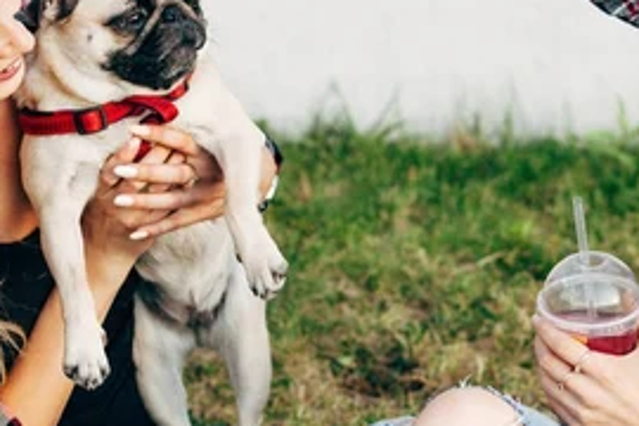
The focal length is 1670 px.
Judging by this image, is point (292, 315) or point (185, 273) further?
point (292, 315)

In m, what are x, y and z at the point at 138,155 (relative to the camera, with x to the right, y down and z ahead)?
(-0.31, -0.10, 2.90)

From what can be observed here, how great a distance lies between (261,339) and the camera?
3.40 metres

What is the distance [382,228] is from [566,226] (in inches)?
19.7

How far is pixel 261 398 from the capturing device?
3.42 m

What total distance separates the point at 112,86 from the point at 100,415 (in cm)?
59

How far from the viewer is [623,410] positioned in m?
2.31

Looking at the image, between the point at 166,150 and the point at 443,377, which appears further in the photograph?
the point at 443,377

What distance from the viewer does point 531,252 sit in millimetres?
4356

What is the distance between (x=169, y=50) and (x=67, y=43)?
0.55 ft

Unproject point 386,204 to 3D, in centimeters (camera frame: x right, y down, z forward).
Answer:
(19, -2, 463)

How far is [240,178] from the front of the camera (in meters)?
2.93

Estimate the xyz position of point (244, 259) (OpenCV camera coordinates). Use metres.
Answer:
(-0.13, 0.08, 2.88)

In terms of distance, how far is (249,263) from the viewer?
2878 millimetres

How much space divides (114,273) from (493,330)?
4.58 ft

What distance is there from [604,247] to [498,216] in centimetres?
34

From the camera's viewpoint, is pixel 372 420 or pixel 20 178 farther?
pixel 372 420

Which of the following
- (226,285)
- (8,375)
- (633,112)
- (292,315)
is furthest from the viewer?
(633,112)

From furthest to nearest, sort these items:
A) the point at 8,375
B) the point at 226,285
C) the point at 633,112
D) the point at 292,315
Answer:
the point at 633,112, the point at 292,315, the point at 226,285, the point at 8,375

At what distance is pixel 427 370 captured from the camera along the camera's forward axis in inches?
155

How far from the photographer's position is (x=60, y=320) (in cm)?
280

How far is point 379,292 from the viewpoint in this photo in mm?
4248

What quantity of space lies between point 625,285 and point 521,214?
2.27 metres
